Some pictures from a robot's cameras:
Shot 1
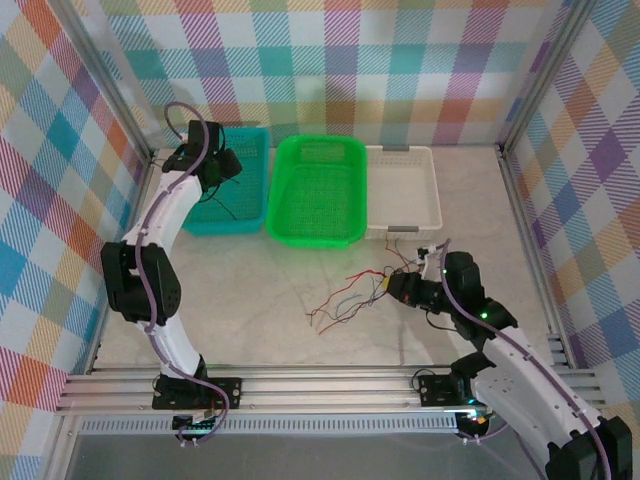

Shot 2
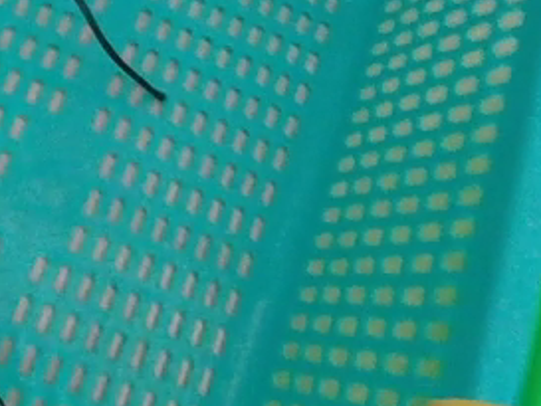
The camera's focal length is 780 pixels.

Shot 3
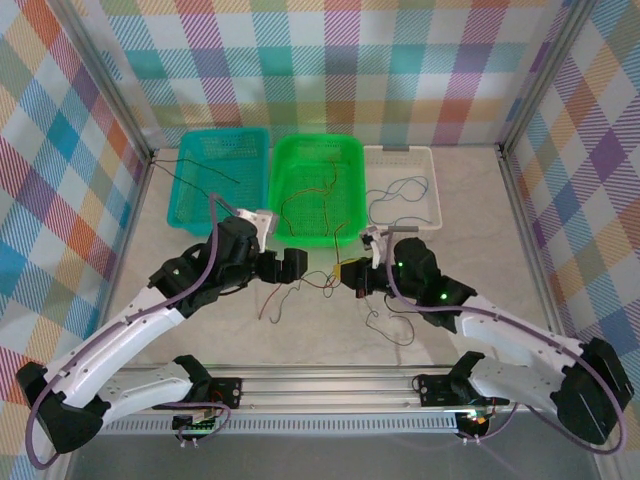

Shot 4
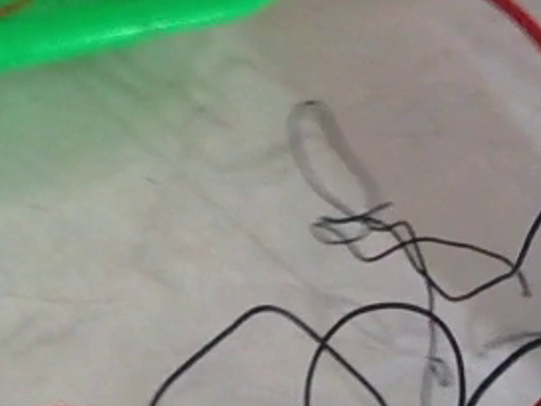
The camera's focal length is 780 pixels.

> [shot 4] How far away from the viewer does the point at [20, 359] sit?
The point at [20, 359] has a depth from the camera of 31.1 centimeters.
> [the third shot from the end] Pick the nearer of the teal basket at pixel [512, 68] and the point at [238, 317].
In the depth comparison of the teal basket at pixel [512, 68] and the point at [238, 317], the closer one is the teal basket at pixel [512, 68].
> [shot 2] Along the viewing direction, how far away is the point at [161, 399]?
The point at [161, 399] sits 28.0 centimeters from the camera.
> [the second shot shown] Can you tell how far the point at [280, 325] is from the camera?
The distance from the camera to the point at [280, 325] is 29.4 centimeters.
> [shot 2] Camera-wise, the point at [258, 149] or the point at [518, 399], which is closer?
Between the point at [258, 149] and the point at [518, 399], the one closer to the camera is the point at [518, 399].
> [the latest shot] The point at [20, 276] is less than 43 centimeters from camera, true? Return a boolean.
True
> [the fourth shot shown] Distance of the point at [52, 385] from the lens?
The point at [52, 385] lies at roughly 31.4 centimeters from the camera.
